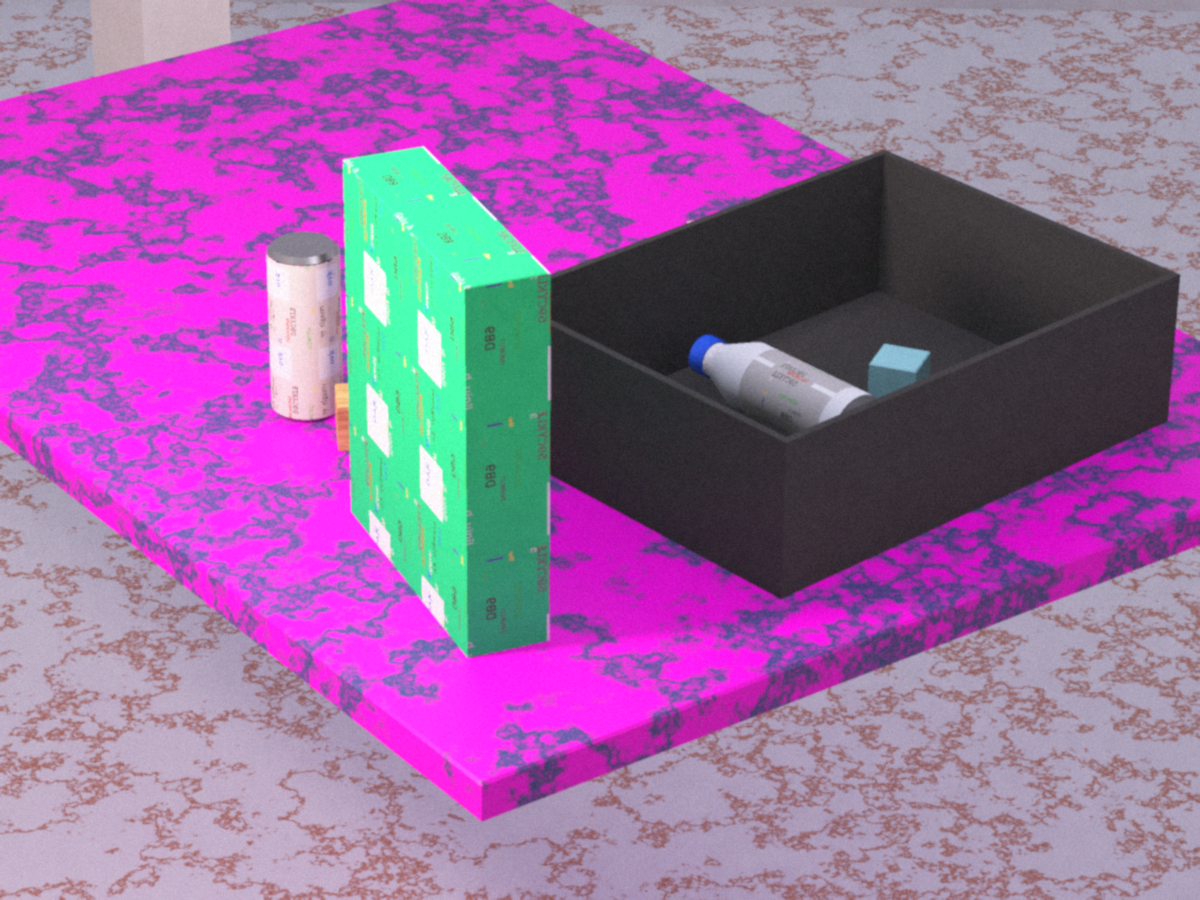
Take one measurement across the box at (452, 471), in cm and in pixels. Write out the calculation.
Real span ≈ 31.7 cm
Edge pixels: (445, 168), (456, 643)
Span in pixels = √((456 - 445)² + (643 - 168)²) = 475 px
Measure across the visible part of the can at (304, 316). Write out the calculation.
Real span ≈ 14.1 cm
Edge pixels: (302, 232), (308, 422)
Span in pixels = √((308 - 302)² + (422 - 232)²) = 190 px
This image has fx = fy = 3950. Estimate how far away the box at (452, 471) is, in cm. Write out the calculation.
Distance from the camera = focal length × real span / span in pixels = 3950 × 31.7 / 475 = 263.6 cm
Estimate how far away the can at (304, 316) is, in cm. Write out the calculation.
Distance from the camera = focal length × real span / span in pixels = 3950 × 14.1 / 190 = 293.1 cm
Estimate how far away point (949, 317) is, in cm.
305.8
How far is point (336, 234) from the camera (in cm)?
320.2
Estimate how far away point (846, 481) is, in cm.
268.8
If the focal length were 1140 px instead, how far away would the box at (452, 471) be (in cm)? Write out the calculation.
Distance from the camera = focal length × real span / span in pixels = 1140 × 31.7 / 475 = 76.1 cm
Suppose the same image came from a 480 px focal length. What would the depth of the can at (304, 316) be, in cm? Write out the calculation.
Distance from the camera = focal length × real span / span in pixels = 480 × 14.1 / 190 = 35.6 cm
